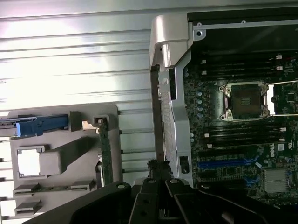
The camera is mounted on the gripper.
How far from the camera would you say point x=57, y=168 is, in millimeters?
approx. 226 mm
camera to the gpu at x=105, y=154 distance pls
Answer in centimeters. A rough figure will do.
approx. 31 cm
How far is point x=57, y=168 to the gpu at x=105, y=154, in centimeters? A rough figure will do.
approx. 9 cm
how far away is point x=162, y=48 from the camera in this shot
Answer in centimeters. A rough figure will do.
approx. 21 cm
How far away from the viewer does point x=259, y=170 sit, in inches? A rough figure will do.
approx. 14 in
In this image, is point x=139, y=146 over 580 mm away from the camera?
no
